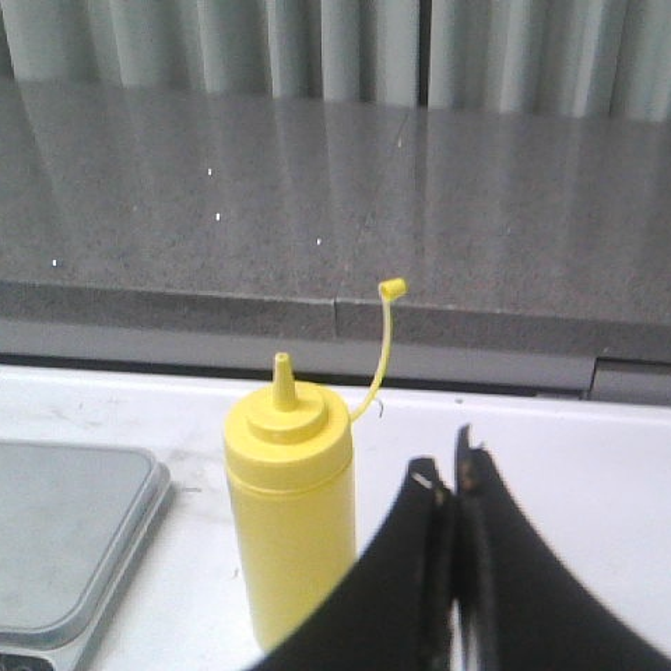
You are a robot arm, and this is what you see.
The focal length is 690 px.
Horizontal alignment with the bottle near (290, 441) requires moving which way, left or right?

left

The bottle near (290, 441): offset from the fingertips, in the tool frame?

left 7.3 centimeters, down 9.4 centimeters and forward 18.0 centimeters

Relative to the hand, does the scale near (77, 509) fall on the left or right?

left

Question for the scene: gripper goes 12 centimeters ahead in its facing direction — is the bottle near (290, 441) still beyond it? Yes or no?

yes

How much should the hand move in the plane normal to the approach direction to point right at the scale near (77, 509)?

left 23.2 centimeters and down 19.4 centimeters

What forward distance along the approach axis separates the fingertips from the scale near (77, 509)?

26.7 centimeters

